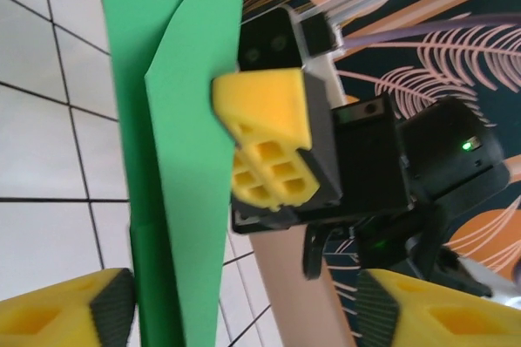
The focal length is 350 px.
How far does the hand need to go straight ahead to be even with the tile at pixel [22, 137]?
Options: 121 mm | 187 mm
187 mm
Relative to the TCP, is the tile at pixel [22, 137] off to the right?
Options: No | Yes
No
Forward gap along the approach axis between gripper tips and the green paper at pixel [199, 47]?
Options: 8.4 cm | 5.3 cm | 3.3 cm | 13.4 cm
5.3 cm
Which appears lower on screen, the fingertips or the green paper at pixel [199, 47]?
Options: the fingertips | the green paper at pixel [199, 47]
the fingertips
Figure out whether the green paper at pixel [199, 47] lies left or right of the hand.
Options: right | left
left
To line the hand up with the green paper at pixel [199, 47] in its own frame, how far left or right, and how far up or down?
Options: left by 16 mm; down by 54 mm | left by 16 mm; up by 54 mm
left by 16 mm; up by 54 mm
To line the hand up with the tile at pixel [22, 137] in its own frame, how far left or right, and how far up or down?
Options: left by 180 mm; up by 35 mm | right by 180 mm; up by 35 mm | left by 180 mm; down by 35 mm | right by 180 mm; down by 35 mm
left by 180 mm; down by 35 mm
